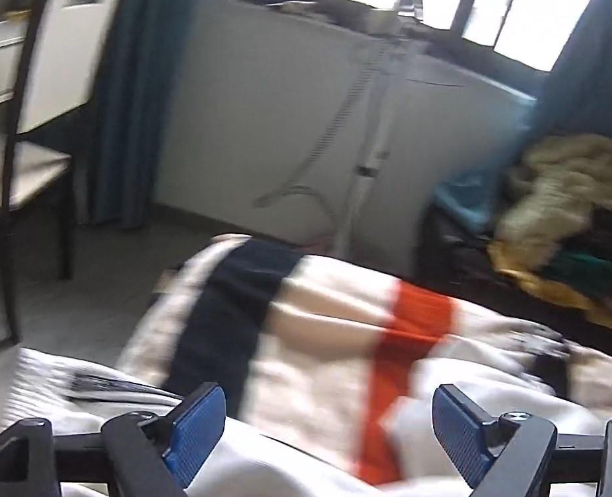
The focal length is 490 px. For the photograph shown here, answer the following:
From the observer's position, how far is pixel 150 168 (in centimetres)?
179.4

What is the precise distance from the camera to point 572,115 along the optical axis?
1469 mm

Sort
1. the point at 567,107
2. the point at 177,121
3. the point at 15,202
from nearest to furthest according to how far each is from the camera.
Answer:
the point at 15,202, the point at 567,107, the point at 177,121

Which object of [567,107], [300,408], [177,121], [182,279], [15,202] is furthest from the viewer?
[177,121]

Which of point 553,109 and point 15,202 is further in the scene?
point 553,109

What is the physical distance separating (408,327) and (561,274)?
0.917m

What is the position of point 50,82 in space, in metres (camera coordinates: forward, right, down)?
(1.066, -0.639, -0.417)

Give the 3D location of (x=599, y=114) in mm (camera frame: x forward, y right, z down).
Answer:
(1458, 1009, -481)

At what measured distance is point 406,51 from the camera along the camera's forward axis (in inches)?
59.08

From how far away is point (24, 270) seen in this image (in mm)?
1467

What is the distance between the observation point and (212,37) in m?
1.651

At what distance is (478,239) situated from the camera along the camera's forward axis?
1340 mm

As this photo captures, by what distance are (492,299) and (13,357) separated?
4.360 ft

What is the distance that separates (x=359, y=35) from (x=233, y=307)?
134.1cm

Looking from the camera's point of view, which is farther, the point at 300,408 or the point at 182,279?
the point at 182,279

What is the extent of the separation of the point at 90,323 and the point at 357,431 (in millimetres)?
1171

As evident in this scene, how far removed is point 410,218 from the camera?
1.828 m

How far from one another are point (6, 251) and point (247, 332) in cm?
94.0

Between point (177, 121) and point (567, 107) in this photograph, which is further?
point (177, 121)

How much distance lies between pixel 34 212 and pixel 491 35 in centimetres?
185.5

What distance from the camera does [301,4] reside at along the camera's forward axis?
1.577 metres

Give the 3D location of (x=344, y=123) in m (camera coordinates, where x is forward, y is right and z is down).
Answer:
(1.689, 0.131, -0.436)

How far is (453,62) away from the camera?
160.8 cm
